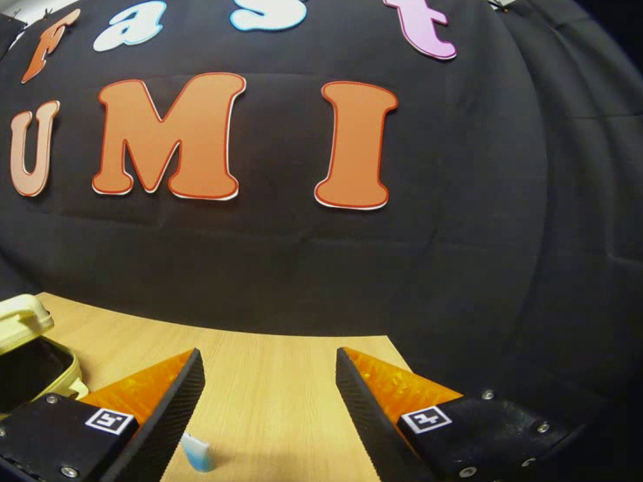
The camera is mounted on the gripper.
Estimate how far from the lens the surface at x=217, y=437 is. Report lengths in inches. It's roughly 12.3 in from the lens.
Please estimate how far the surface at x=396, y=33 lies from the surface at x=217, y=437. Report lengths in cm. Around 95.2 cm, point to point.
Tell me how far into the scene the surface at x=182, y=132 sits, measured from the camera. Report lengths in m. It's 0.472 m away.
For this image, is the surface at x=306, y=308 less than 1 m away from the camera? Yes
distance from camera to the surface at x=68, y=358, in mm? It's about 302 mm away.
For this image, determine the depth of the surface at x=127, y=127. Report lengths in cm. About 45.1 cm.
